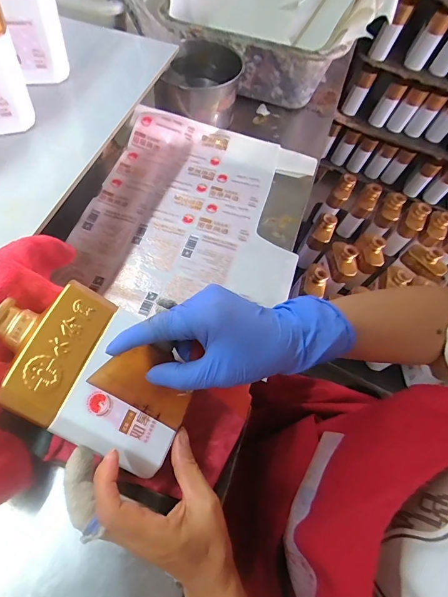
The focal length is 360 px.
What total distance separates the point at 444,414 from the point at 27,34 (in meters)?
0.55

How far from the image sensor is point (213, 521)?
0.813 ft

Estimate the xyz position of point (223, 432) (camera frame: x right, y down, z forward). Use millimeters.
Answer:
(-4, 123, 314)

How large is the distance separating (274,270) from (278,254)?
0.02 m

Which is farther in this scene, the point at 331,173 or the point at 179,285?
the point at 331,173

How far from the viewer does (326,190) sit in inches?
59.56

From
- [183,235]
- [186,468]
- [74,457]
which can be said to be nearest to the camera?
[74,457]

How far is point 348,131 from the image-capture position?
1354mm

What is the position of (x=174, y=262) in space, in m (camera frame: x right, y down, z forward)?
(-0.073, -0.043, 0.474)

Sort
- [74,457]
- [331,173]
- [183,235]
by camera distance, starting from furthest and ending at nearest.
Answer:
[331,173]
[183,235]
[74,457]

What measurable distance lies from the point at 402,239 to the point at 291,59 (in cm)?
75.2

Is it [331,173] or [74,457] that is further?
[331,173]

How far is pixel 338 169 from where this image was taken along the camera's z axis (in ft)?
4.82

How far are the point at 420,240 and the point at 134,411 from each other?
112.6cm

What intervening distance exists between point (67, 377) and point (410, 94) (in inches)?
53.01

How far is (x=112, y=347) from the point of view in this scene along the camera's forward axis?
245 millimetres

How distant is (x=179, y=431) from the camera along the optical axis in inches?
10.88

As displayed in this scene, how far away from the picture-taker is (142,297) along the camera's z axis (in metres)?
0.43

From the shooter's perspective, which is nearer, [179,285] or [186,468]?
[186,468]

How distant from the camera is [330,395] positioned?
51.8 cm

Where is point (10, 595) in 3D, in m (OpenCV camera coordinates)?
(-0.186, 0.259, 0.261)

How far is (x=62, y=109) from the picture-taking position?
461 mm

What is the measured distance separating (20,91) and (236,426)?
41.6 cm
